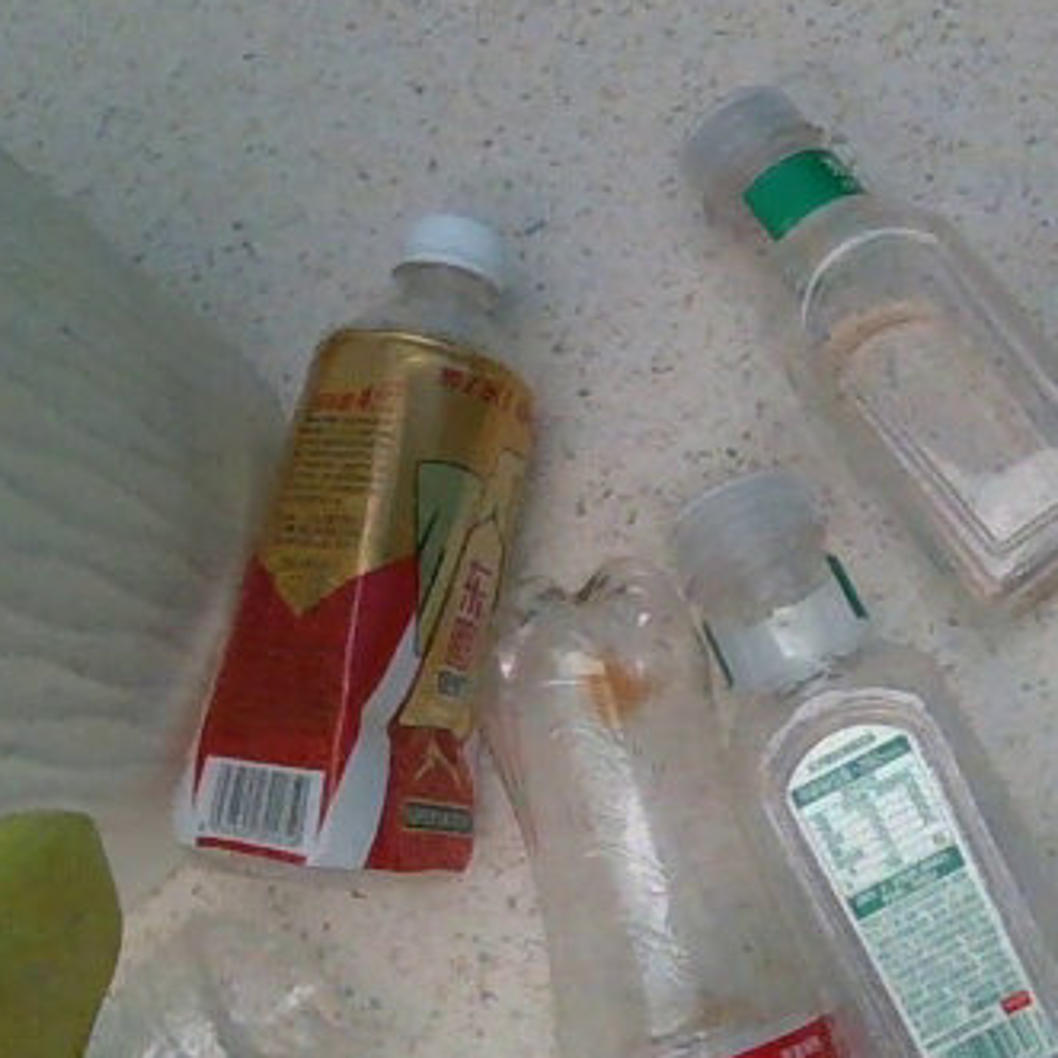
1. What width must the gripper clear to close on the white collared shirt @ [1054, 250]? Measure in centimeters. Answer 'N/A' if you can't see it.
N/A
